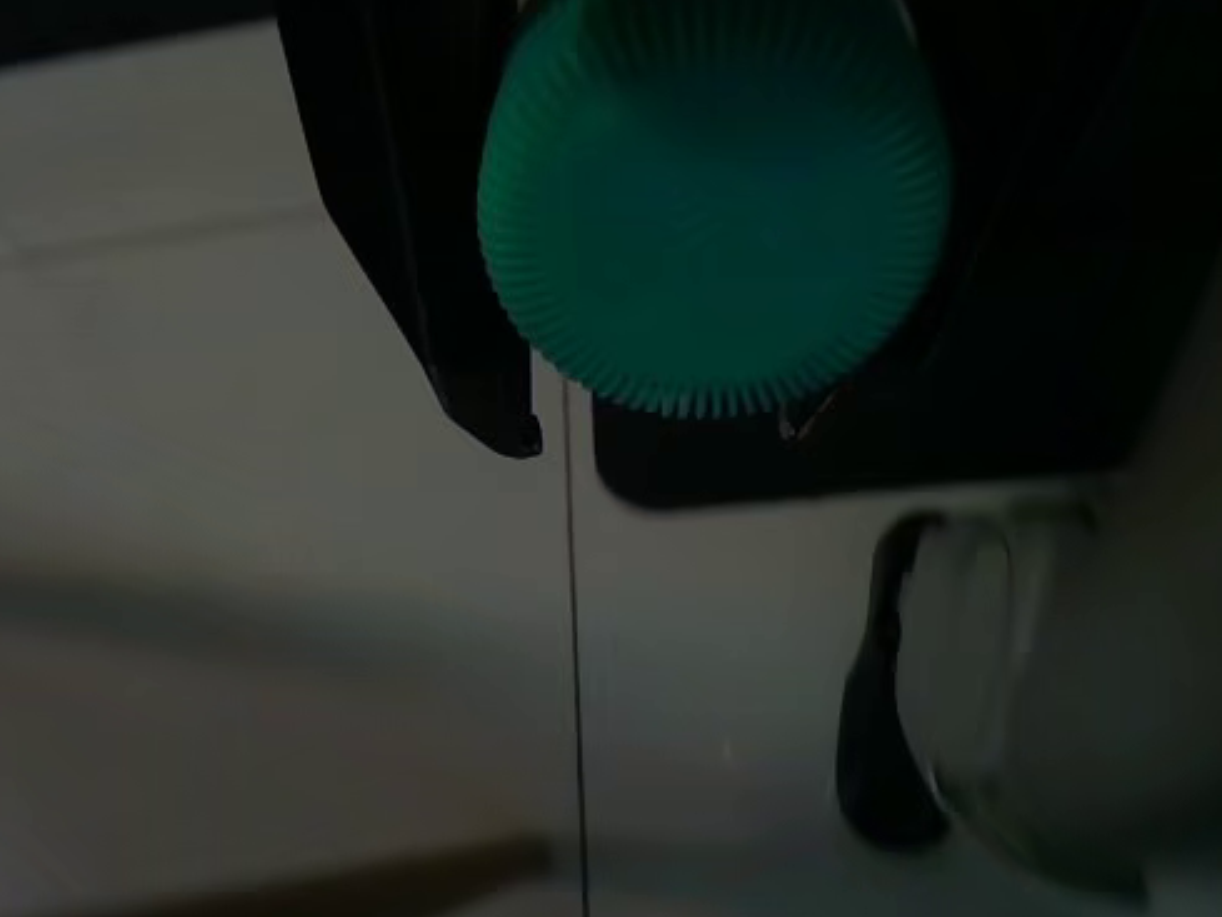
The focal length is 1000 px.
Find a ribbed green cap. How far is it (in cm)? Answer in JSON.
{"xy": [715, 171], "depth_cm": 6.9}
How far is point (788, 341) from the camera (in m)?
0.08
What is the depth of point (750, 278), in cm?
7.4
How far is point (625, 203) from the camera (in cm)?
7.0
